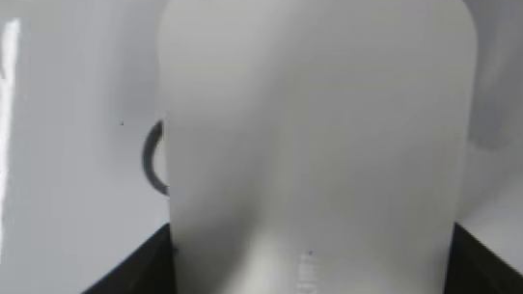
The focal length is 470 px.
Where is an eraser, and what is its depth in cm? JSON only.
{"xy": [313, 153], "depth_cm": 10.2}
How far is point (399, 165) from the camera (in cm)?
10.2
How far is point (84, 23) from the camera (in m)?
0.127
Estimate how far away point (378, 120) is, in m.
0.099
